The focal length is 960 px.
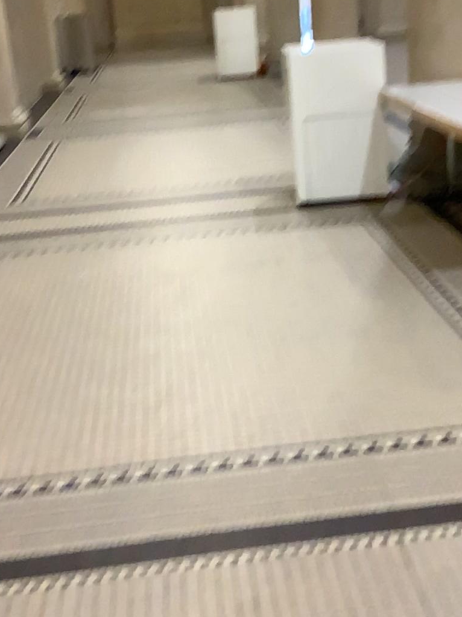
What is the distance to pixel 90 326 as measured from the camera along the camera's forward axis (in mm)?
4546

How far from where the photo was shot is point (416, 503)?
2856 millimetres

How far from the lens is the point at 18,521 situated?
2.97 metres

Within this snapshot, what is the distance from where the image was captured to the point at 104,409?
12.1ft

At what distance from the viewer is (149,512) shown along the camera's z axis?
296 cm

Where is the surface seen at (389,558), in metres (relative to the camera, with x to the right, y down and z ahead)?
(0.42, 0.66, 2.63)

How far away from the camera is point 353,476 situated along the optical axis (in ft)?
9.99

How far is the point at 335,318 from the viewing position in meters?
4.42

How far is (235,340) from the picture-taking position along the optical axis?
4.24 metres

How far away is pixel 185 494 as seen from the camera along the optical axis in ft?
9.97
